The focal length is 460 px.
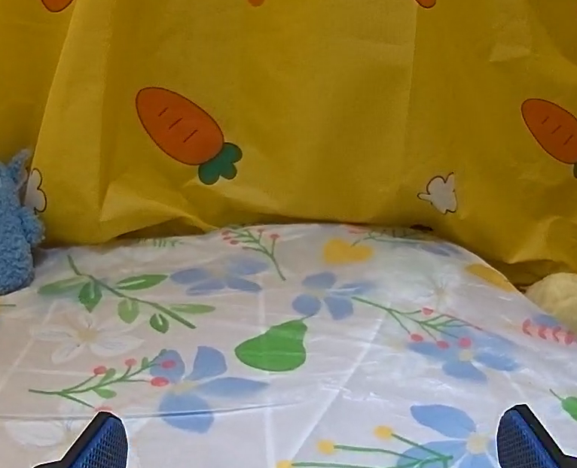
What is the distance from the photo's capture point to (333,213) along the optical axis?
623 mm

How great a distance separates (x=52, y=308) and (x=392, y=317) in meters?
0.343

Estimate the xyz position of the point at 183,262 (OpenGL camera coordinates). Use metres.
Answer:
(-0.125, -0.032, -0.535)

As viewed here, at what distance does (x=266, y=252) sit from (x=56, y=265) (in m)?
0.258

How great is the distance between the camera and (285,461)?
0.833 ft

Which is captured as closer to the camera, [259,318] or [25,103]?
[259,318]

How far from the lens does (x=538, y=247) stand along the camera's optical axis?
2.193 ft

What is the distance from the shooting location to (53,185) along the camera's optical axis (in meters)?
0.497

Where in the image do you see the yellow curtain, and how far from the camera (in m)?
[318, 58], 0.524 m

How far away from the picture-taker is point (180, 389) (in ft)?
1.051

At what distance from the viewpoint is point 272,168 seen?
60.7 cm

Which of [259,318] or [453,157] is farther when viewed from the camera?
[453,157]

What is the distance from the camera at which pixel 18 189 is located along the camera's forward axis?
0.519 meters

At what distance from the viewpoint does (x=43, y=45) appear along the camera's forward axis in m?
0.492

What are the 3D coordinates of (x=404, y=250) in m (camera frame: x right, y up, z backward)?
(0.145, -0.020, -0.561)

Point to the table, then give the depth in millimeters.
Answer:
[288,412], 301 millimeters

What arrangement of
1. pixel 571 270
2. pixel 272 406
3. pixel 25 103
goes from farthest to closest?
pixel 571 270, pixel 25 103, pixel 272 406

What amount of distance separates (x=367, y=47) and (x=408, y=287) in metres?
0.280

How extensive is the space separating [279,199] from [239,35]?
8.98 inches
